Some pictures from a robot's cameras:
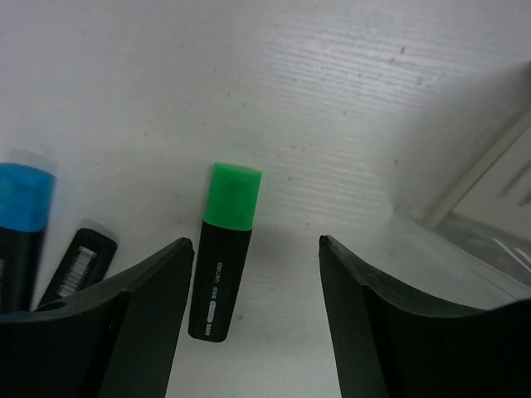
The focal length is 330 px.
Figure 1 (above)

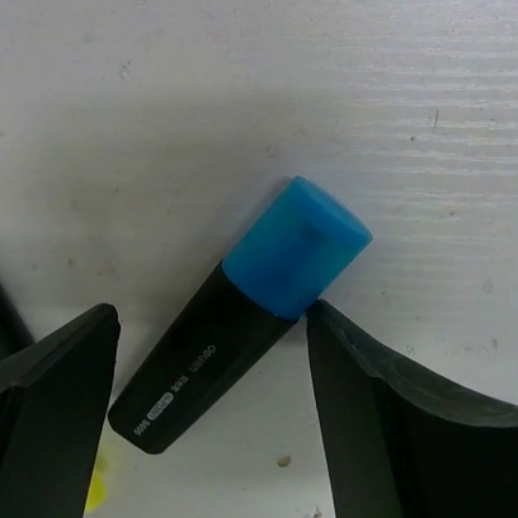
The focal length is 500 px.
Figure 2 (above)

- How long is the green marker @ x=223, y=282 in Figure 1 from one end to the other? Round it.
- I'd guess 0.10m.
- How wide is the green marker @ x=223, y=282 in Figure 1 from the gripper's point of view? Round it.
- 0.03m, roughly.
